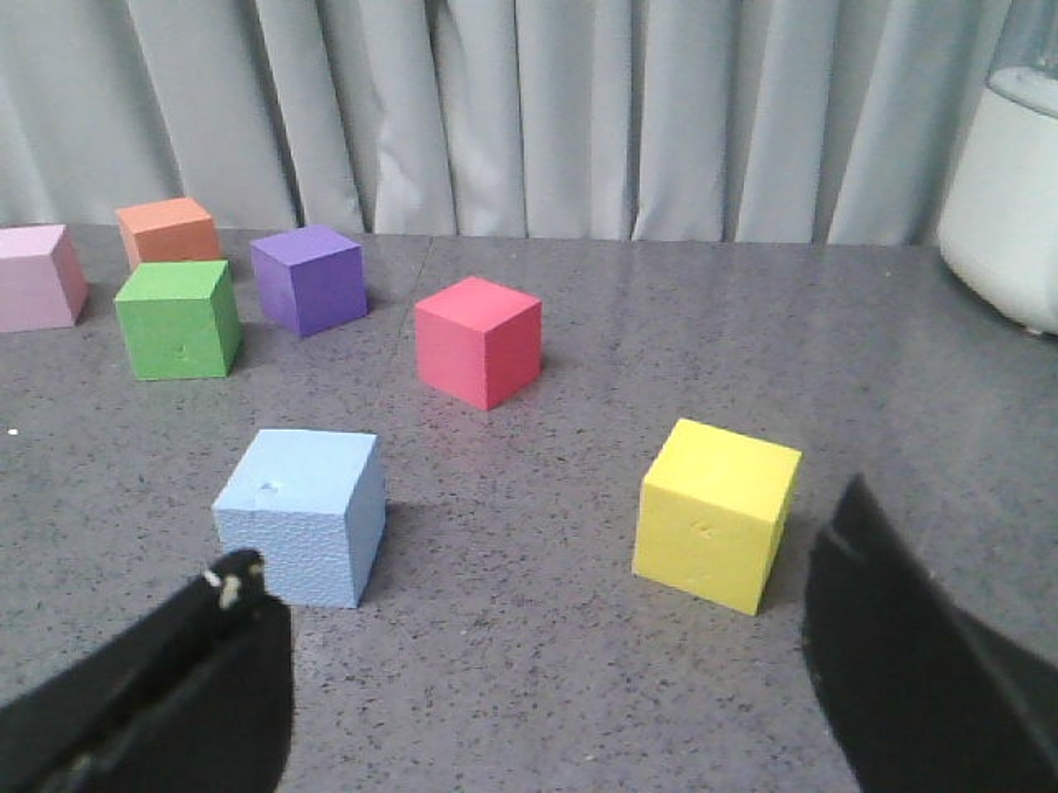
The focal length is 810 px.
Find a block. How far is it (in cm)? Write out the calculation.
Location: (718, 486)
Endpoints: (688, 590), (734, 434)
Span in the image = √((734 - 688)² + (590 - 434)²) = 163 px
True span ≈ 8.0 cm
Depth = focal length × true span / span in the image = 810 × 8.0 / 163 = 39.8 cm
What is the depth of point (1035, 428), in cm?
52.5
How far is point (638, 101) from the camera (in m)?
0.728
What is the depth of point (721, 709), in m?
0.345
